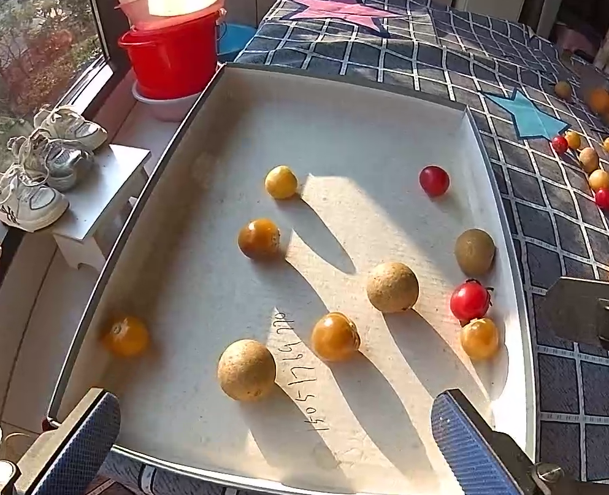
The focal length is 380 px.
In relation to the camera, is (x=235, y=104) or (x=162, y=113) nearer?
(x=235, y=104)

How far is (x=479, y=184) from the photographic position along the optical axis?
250 mm

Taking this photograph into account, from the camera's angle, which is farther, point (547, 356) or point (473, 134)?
point (473, 134)

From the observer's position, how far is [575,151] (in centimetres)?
33.9

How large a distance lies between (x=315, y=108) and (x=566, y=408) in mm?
288

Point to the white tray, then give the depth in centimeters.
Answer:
[173,157], 21.7 centimeters

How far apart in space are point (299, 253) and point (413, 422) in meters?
0.110

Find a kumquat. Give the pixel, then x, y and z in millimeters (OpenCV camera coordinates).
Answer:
(336, 336), at (15, 39, 166)

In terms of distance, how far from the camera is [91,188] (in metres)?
0.735

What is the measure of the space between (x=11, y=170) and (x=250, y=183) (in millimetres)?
699

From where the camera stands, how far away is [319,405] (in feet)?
0.538

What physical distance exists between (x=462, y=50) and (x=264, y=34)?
27.9cm

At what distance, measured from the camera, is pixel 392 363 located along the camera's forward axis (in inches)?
7.09

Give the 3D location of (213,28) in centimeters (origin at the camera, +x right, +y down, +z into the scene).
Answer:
(-27.1, -69.9, 102.8)

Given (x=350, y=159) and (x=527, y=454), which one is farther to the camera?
(x=350, y=159)

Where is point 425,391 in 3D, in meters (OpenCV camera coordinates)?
(0.062, 0.070, 0.173)

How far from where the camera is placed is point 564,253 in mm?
245

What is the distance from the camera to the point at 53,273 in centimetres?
80.4

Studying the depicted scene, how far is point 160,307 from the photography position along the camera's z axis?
0.187 metres
